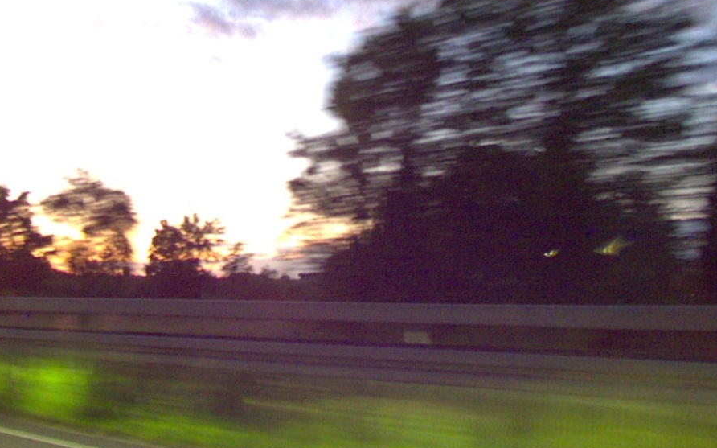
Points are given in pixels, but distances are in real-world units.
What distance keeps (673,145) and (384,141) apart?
831 centimetres

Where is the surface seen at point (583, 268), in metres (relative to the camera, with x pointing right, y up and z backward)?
(5.67, -1.11, -21.22)

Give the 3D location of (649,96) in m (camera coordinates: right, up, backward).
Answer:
(6.73, 2.88, -19.98)

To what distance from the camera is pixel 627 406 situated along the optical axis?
20.3ft

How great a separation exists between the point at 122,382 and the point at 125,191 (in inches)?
1015

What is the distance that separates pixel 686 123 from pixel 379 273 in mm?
8757

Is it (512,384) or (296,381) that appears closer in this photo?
(512,384)

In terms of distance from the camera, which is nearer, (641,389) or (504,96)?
(641,389)

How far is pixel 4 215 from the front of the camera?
118ft

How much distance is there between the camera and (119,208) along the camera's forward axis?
105 ft

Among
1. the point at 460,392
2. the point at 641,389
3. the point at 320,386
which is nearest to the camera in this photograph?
the point at 641,389

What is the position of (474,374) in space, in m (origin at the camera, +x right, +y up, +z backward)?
(1.00, -1.28, -7.10)

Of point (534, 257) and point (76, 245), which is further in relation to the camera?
point (76, 245)

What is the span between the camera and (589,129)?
791 inches

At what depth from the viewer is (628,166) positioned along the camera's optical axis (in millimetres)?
20545

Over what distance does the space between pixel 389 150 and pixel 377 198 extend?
4.76ft

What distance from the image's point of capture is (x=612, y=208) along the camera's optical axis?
69.9ft

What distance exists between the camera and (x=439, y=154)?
22302 mm

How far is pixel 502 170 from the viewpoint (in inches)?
825

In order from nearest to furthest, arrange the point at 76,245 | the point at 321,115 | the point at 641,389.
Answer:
the point at 641,389, the point at 321,115, the point at 76,245

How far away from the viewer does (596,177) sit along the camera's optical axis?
23.2 metres

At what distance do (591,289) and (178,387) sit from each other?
14.7 metres

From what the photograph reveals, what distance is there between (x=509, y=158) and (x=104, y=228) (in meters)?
17.3
